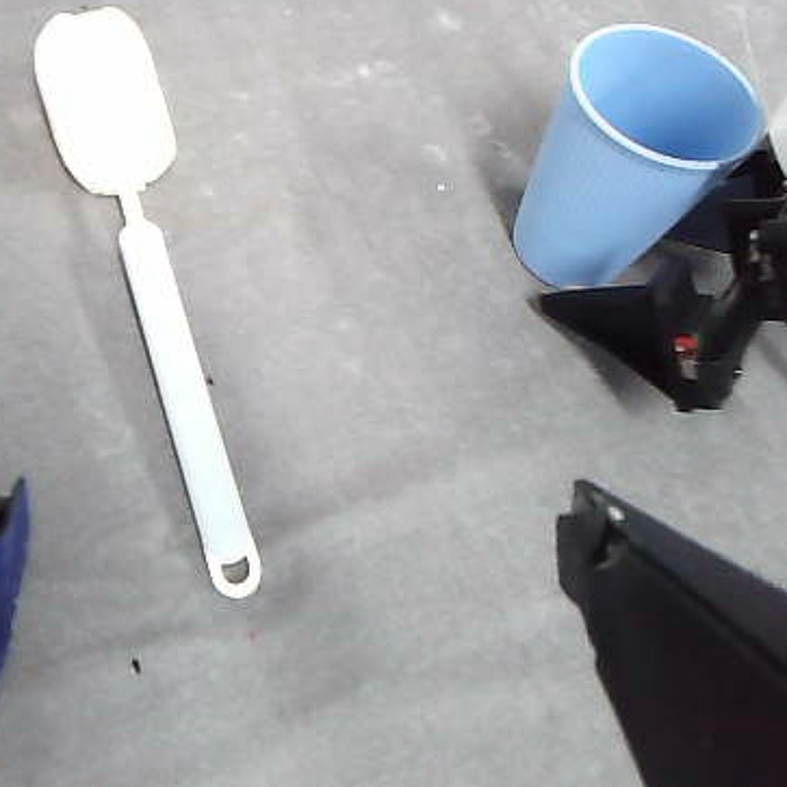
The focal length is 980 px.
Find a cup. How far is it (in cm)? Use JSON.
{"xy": [627, 157], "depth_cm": 39.4}
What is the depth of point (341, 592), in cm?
37.8
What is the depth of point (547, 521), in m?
0.41
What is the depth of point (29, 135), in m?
0.48
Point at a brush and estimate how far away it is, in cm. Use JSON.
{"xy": [148, 285], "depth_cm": 41.8}
